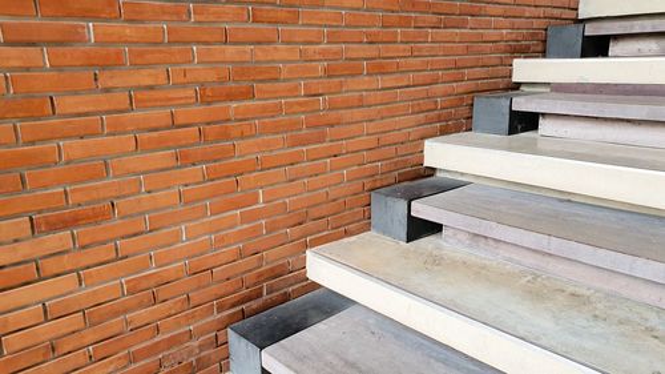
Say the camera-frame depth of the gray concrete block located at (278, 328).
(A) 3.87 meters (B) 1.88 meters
B

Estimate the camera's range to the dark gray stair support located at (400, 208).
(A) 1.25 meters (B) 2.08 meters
B

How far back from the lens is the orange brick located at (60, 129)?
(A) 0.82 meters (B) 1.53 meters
B

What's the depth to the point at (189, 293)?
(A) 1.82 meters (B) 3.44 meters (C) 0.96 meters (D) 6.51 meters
A

